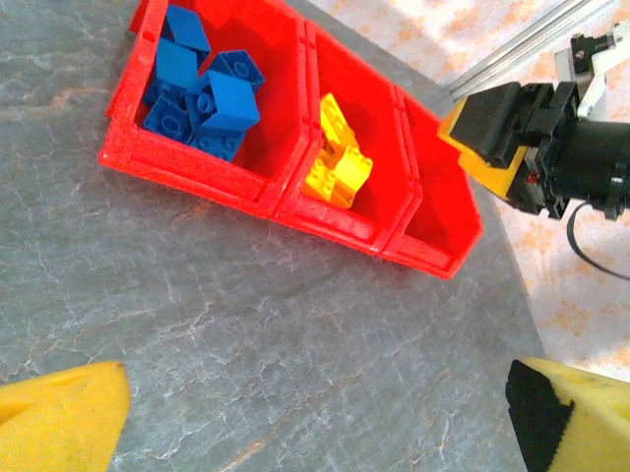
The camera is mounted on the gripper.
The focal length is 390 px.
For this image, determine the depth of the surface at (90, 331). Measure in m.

I'd say 0.213 meters.

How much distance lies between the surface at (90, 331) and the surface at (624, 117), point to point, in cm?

About 75.3 centimeters, straight-line.

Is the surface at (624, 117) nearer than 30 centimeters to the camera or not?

No

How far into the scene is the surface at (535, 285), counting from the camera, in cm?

The depth is 66.7 centimeters.

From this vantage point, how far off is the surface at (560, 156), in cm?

27.1 centimeters or so.

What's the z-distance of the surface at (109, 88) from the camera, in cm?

I'd estimate 27.7 centimeters.

